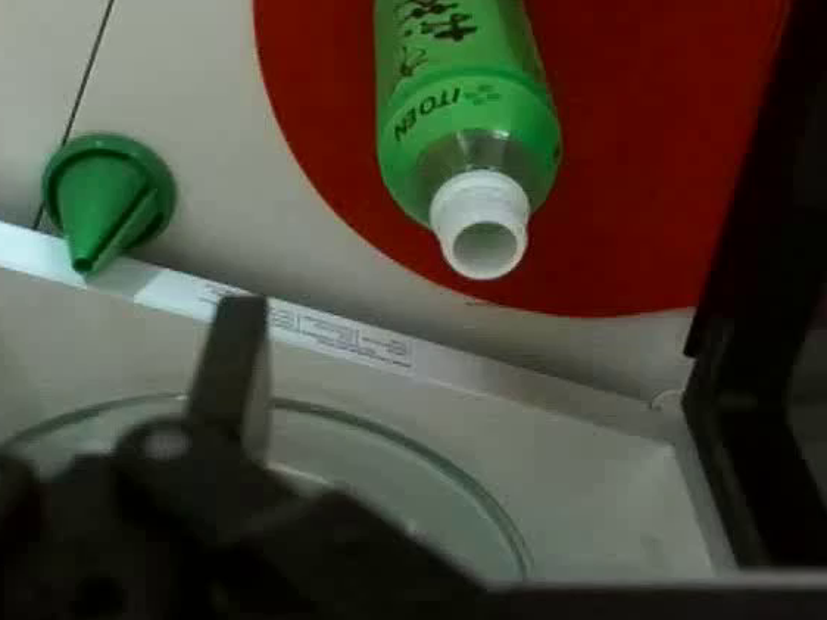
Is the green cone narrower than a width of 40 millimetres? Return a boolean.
False
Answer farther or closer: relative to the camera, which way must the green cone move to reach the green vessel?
Closer
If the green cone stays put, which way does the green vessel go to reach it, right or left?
Left
